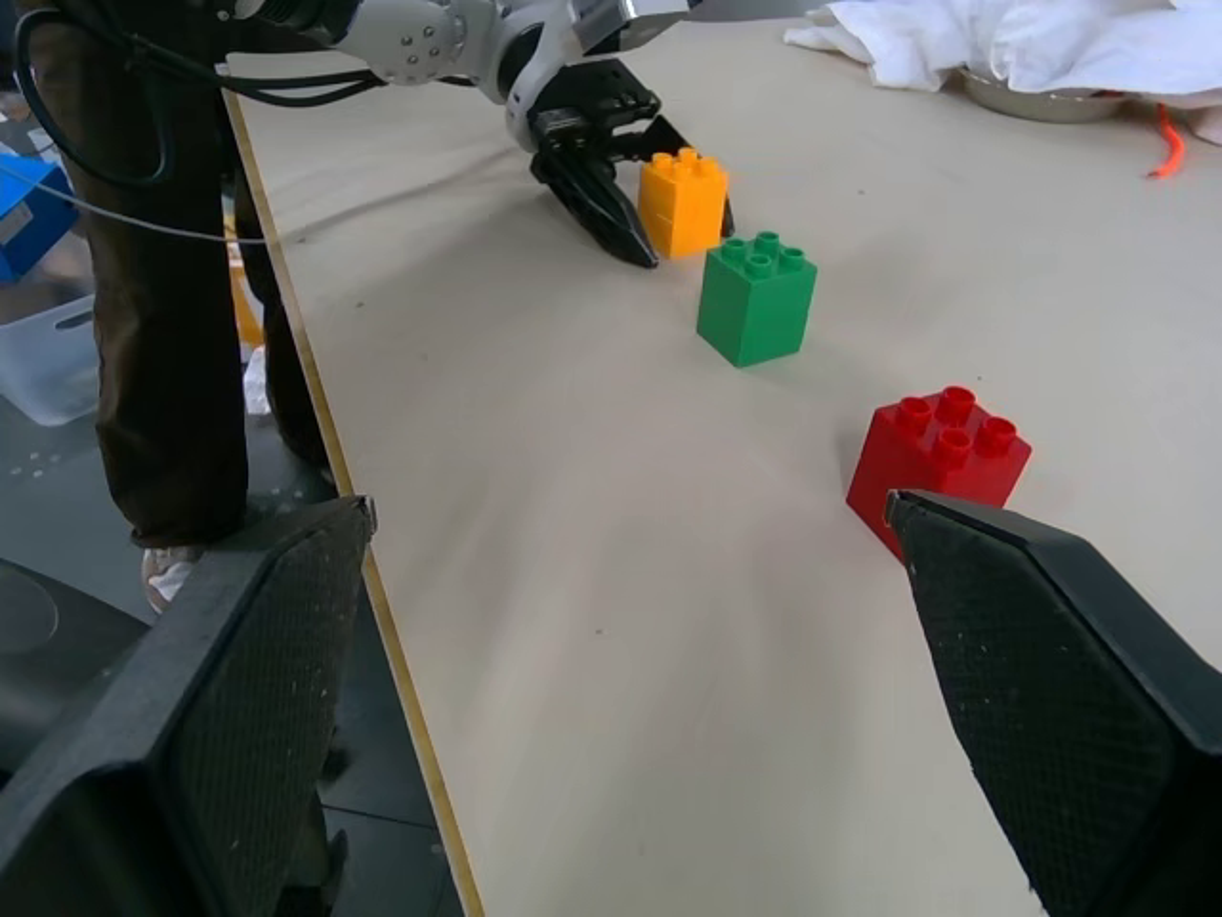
Is the orange-yellow cube seen at (684, 190) too wide for gripper fingers that max out at 0.06 metres? Answer yes or no. No.
The red cube seen at (940, 444) is fixed. To meet it, should the orange-yellow cube seen at (684, 190) go farther from the camera or closer to the camera? Reply with one of those two words. closer
Tell me if the red cube seen at (940, 444) is up or down from the orange-yellow cube seen at (684, 190) in this photo. down
if the fingers only open to 0.03 metres, is the green cube seen at (757, 295) too wide for them? Answer yes or no. Yes.
